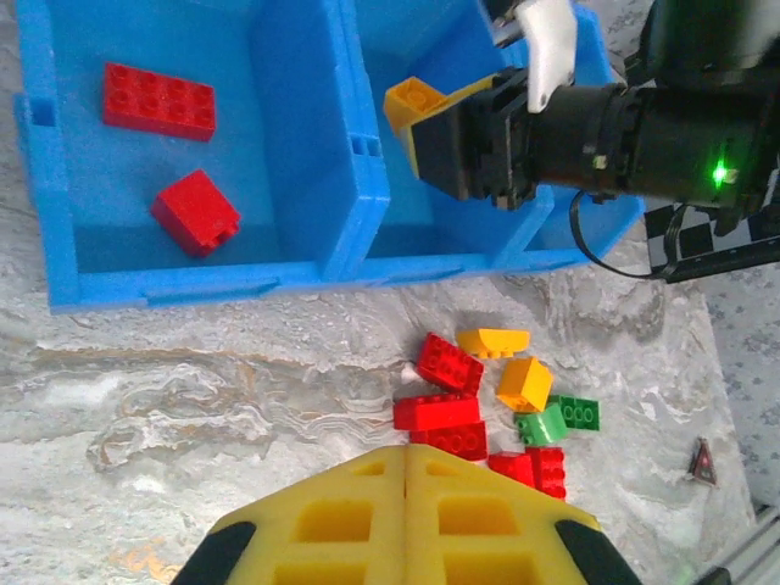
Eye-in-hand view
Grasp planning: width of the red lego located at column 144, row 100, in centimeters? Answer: I'd say 3.6 centimeters.
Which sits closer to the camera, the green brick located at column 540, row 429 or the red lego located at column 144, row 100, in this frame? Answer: The red lego is closest.
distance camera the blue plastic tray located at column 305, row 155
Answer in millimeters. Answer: Somewhere near 305 millimeters.
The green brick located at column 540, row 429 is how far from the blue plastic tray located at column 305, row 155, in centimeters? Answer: 31.2 centimeters or so.
